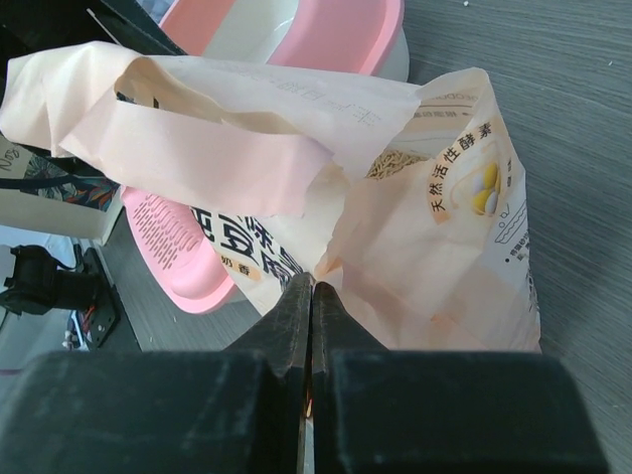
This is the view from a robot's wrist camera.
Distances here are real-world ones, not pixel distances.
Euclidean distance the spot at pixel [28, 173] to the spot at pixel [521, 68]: 66 cm
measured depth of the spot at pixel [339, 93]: 14 cm
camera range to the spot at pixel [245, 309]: 44 cm
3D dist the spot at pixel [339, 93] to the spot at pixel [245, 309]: 35 cm
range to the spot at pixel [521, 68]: 32 cm
